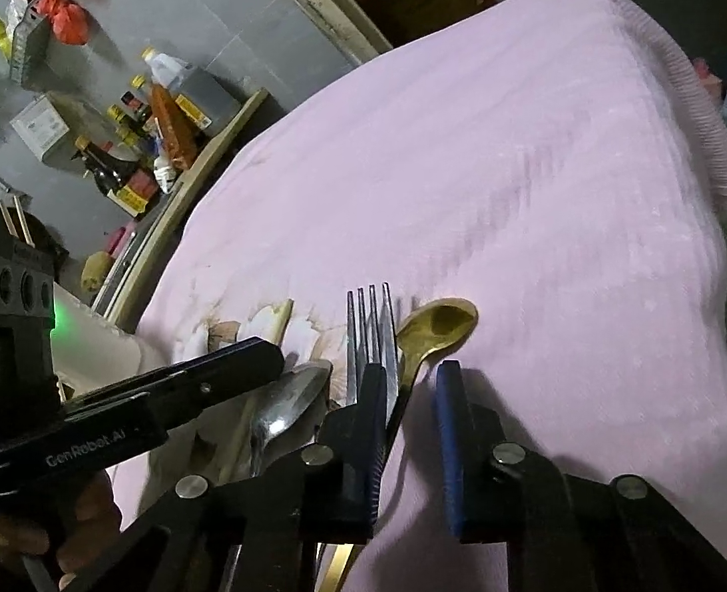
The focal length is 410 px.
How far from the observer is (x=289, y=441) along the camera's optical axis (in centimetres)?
15.3

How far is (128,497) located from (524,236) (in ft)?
0.935

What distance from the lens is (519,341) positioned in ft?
0.374

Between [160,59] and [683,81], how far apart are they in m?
0.853

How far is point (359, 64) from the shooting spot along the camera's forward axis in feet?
2.134

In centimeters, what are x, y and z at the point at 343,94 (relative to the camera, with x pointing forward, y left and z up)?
(32.4, 2.1, 17.3)

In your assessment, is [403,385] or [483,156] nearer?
[403,385]

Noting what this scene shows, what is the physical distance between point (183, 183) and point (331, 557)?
74.0 centimetres

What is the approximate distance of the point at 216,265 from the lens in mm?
305

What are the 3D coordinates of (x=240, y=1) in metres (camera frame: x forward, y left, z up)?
(0.574, 0.239, 0.521)

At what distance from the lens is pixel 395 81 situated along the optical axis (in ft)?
0.904

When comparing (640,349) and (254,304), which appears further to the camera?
(254,304)

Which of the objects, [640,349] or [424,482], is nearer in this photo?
[640,349]

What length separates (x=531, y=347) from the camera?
111 millimetres

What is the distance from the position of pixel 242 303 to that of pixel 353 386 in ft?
0.404

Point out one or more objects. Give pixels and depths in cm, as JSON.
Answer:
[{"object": "fork", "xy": [371, 335], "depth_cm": 14.9}]

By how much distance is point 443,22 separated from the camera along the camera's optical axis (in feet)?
3.979

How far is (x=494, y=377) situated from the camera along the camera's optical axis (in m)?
0.113
